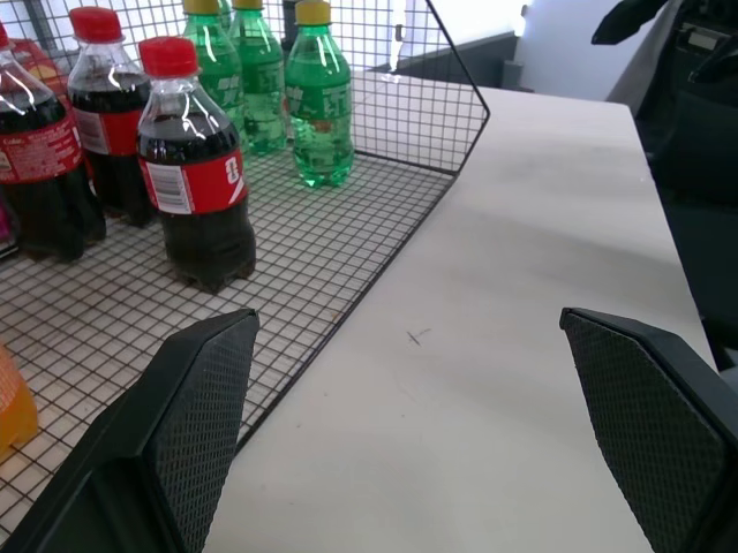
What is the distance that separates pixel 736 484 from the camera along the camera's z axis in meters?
0.06

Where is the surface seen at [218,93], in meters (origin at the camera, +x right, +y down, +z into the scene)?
(-0.133, -0.166, 0.400)

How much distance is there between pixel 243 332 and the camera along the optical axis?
0.09 m

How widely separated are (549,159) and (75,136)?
1.527 feet

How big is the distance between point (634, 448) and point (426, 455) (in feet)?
0.52

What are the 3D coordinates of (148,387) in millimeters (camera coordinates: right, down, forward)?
(-33, 16, 67)

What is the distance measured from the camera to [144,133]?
0.26 m

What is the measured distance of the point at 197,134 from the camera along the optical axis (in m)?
0.26

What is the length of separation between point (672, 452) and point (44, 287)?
370 mm

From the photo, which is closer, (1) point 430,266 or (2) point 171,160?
(2) point 171,160

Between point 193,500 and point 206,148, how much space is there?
0.23 m

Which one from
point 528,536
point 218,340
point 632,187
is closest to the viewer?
point 218,340

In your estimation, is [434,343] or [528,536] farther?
[434,343]

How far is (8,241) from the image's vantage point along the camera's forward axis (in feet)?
1.14

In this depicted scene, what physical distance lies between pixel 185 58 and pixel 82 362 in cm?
18.4

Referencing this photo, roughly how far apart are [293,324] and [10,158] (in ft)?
0.66

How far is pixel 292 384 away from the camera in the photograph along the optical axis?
0.834 ft

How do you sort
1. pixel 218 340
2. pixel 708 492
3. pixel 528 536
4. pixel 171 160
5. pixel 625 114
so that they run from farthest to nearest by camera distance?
pixel 625 114 → pixel 171 160 → pixel 528 536 → pixel 218 340 → pixel 708 492

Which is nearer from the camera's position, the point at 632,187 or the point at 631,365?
the point at 631,365

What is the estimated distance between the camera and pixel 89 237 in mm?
336

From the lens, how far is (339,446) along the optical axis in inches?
8.88

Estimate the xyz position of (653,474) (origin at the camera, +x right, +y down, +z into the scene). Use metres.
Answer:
(0.045, 0.031, 0.071)

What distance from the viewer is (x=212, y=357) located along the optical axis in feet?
0.26
